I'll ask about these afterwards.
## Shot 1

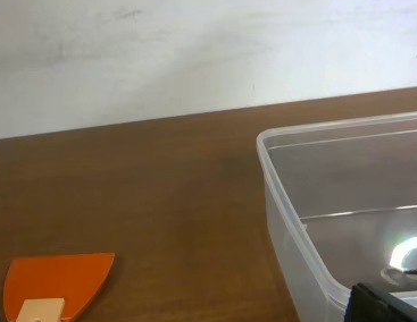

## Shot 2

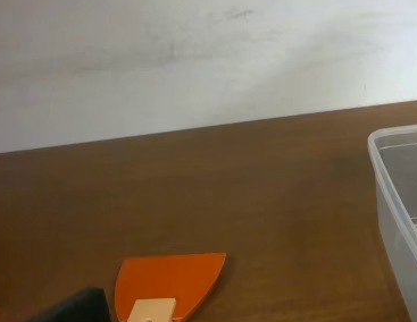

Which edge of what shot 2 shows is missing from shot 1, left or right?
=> Left.
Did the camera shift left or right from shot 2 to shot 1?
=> Right.
